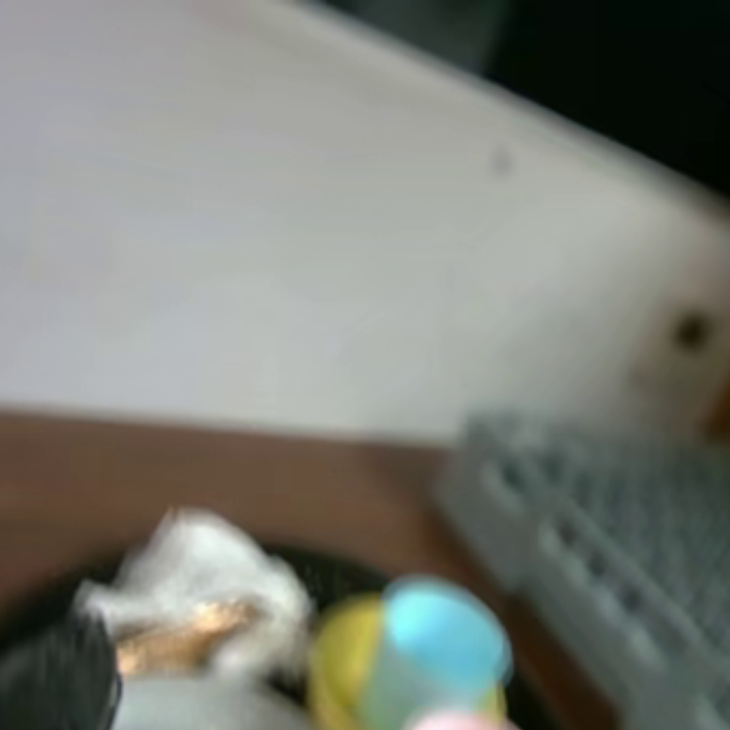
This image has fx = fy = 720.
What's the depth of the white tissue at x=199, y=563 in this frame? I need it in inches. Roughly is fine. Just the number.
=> 18
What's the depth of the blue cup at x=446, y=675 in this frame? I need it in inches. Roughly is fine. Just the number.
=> 15
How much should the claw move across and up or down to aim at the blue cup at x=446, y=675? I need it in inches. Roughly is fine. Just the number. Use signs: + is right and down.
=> +0, +9
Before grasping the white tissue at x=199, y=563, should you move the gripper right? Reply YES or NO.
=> NO
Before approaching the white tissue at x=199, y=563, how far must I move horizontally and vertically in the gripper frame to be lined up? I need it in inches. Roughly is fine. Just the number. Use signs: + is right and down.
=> -7, +9
